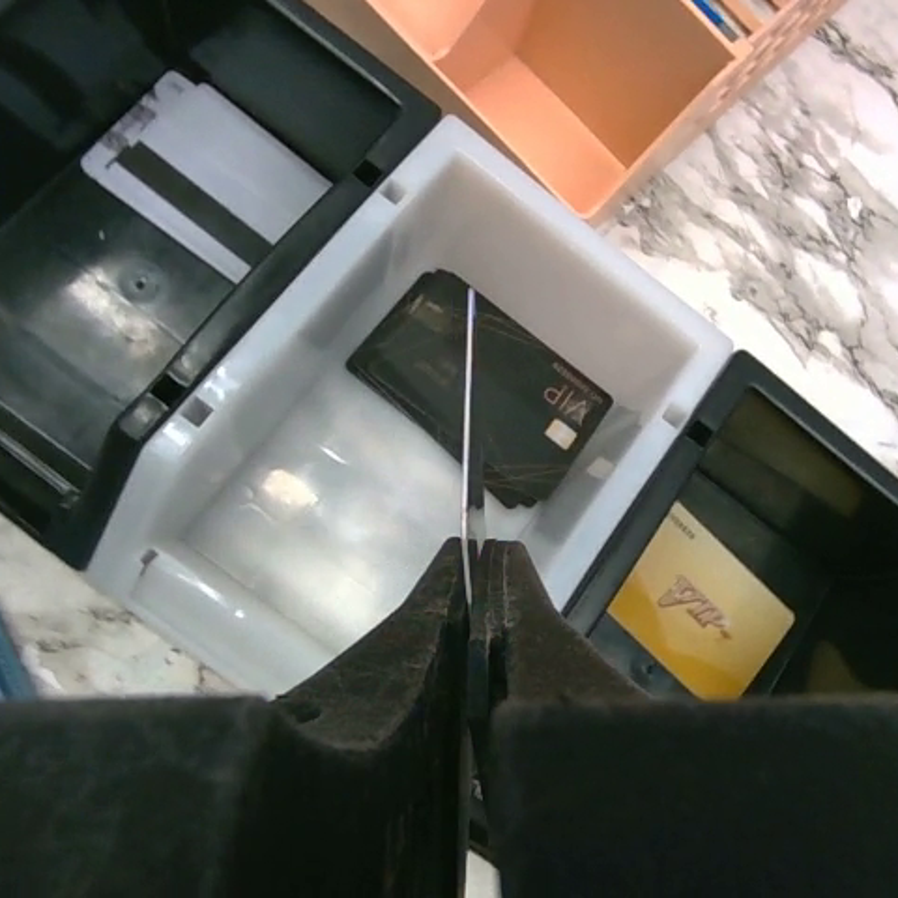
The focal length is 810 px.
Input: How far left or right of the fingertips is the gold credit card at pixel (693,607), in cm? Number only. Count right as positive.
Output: 7.8
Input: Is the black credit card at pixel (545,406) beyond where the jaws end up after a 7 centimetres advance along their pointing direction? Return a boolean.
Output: True
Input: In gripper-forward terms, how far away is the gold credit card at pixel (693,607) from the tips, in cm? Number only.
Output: 8.1
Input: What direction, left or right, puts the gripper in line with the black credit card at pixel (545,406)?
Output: right
